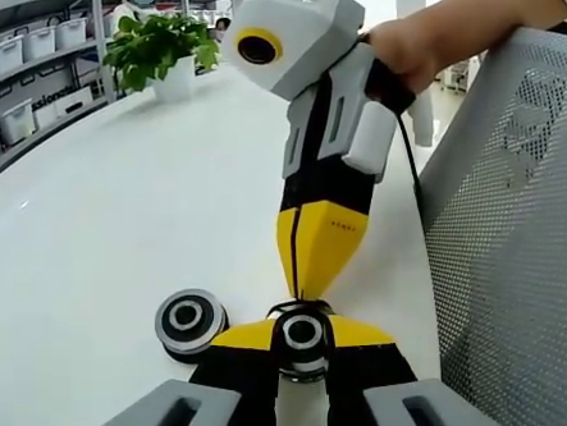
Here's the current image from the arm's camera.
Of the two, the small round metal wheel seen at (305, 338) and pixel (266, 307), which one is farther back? pixel (266, 307)
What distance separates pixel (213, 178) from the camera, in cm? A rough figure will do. 29
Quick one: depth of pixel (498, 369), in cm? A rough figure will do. 9
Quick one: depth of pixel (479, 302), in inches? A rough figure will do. 5
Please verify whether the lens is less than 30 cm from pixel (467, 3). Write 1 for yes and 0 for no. 1
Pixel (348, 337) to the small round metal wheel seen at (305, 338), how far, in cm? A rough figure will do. 3
